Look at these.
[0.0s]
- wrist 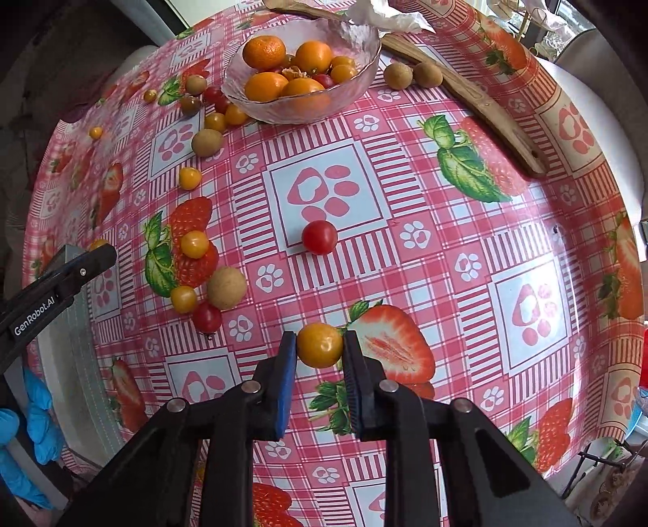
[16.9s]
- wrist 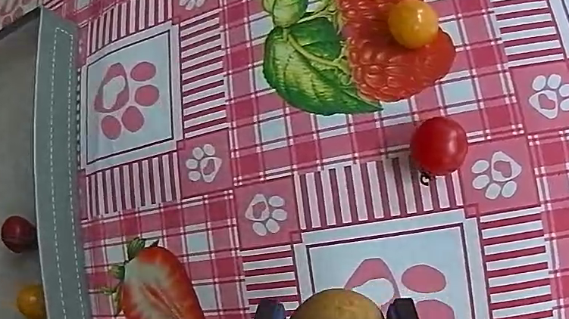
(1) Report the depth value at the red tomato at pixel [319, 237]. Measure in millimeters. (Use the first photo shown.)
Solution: approximately 144 mm
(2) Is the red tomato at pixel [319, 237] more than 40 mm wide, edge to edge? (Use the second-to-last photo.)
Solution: nope
